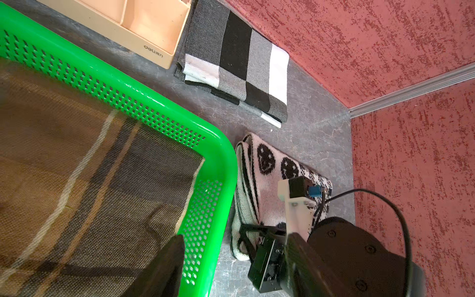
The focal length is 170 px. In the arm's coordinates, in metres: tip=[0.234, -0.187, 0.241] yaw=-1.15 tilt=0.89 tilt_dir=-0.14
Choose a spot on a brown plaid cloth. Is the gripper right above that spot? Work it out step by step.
Brown plaid cloth: pixel (98, 180)
Spot straight below the gripper: (165, 211)
Offset right in the image ≈ -0.086 m
Offset up in the image ≈ 0.041 m
Image right, in the arm's axes = (cos(yaw), sin(yaw)) = (cos(-1.15), sin(-1.15)) = (0.408, -0.913)
Image up, in the arm's axes = (-sin(yaw), cos(yaw)) = (0.913, 0.408)
Move = offset right · image right + offset up · image up = -0.086 · (0.408, -0.913) + 0.041 · (0.913, 0.408) = (0.002, 0.095) m
Goal = tip + move = (0.234, -0.187) + (0.002, 0.095) = (0.236, -0.092) m
Distance to move = √(0.002² + 0.095²) = 0.095 m
Lined up (within 0.02 m)? 0.095 ≥ 0.02, so no
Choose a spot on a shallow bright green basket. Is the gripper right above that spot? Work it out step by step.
Shallow bright green basket: pixel (81, 66)
Spot straight below the gripper: (165, 211)
Offset right in the image ≈ -0.115 m
Offset up in the image ≈ 0.155 m
Image right, in the arm's axes = (cos(yaw), sin(yaw)) = (cos(-1.15), sin(-1.15)) = (0.408, -0.913)
Image up, in the arm's axes = (-sin(yaw), cos(yaw)) = (0.913, 0.408)
Move = offset right · image right + offset up · image up = -0.115 · (0.408, -0.913) + 0.155 · (0.913, 0.408) = (0.095, 0.168) m
Goal = tip + move = (0.234, -0.187) + (0.095, 0.168) = (0.329, -0.019) m
Distance to move = √(0.095² + 0.168²) = 0.193 m
Lined up (within 0.02 m)? 0.193 ≥ 0.02, so no
